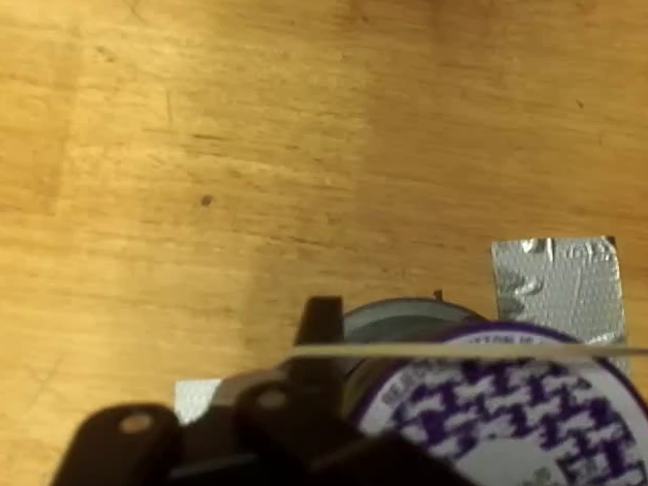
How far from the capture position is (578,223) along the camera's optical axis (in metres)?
0.280

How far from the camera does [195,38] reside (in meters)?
0.292

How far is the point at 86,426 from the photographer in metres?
0.111

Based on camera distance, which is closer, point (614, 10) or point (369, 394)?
point (369, 394)

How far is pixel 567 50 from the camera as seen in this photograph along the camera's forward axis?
0.291 meters

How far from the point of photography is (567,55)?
29.0cm

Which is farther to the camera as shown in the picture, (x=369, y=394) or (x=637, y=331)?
(x=637, y=331)

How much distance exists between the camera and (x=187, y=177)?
0.929 feet

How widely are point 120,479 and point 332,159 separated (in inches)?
7.76

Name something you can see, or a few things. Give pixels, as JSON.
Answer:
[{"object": "pale rubber band", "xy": [484, 351]}]

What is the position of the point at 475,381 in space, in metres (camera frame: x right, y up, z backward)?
(0.031, -0.028, -0.155)

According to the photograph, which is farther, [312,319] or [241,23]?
[241,23]

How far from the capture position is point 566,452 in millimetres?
153

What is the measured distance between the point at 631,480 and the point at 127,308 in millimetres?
182

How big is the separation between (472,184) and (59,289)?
0.153 m

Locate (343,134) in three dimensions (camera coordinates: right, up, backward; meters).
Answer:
(0.008, 0.041, -0.286)

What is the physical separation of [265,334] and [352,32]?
0.120 m

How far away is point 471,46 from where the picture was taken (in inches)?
11.46
